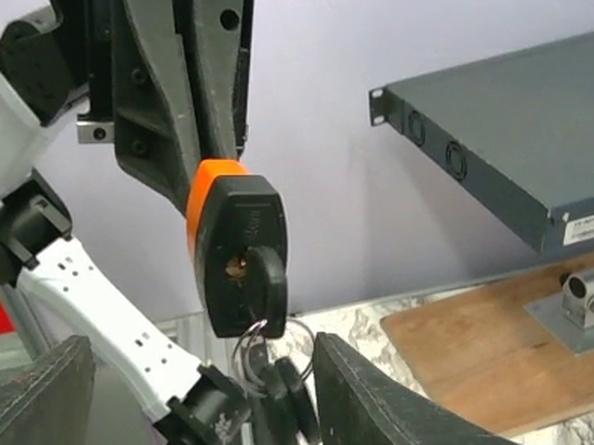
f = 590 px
Operator: How far off is the surface at 229,144 from whoever took this picture? (in cm) Just the number.
Robot: 21.3
Operator: In terms of distance from the camera, by what margin does the surface at 143,254 exceed the surface at 104,2? (in cm) Just the number.
Robot: 57.4
Operator: How much distance separates the camera from the surface at 555,433? (in cm) Just the number.
Robot: 64.3
Operator: For my depth test, please say which of the surface at 192,233 and the surface at 189,101 is the farther object.
Robot: surface at 189,101
Operator: Would you say the surface at 317,374 sits under 7 centimeters away from the camera?
Robot: No
Operator: Let me check the distance from the surface at 143,254 to the surface at 189,101. (in cm) Just the number.
Robot: 62.9
